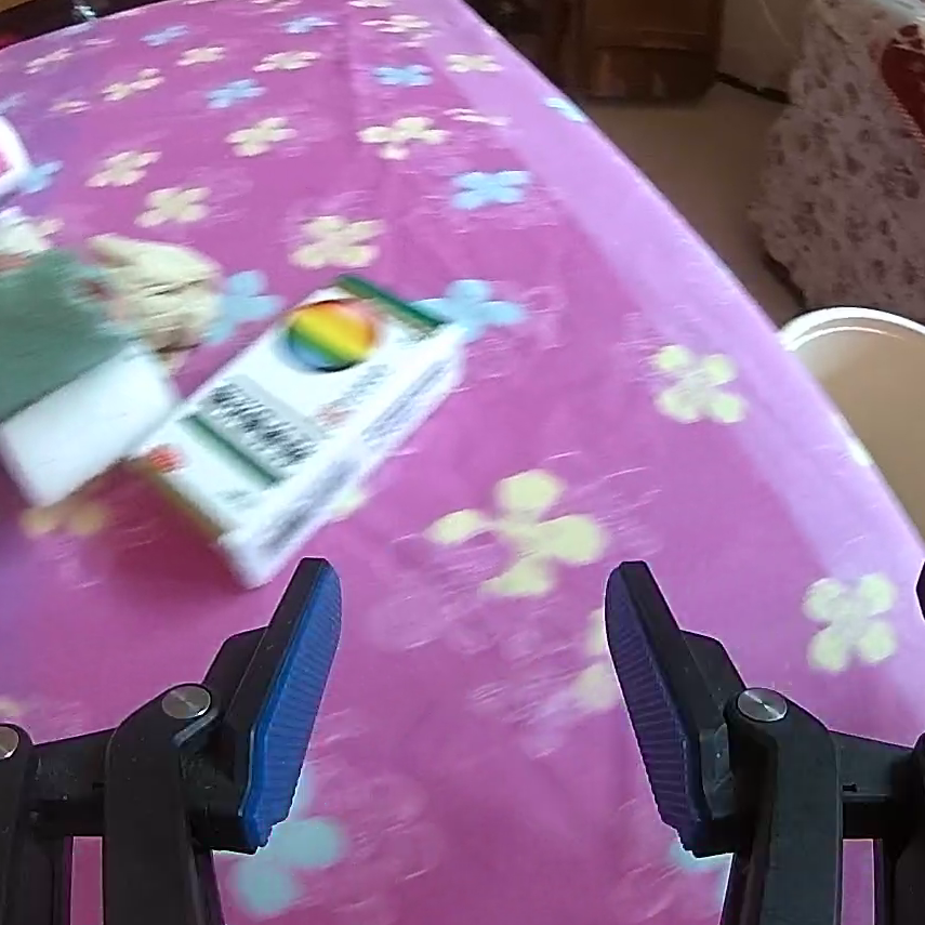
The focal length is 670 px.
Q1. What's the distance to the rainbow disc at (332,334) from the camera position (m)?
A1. 0.213 m.

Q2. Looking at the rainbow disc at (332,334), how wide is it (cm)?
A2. 3.1 cm.

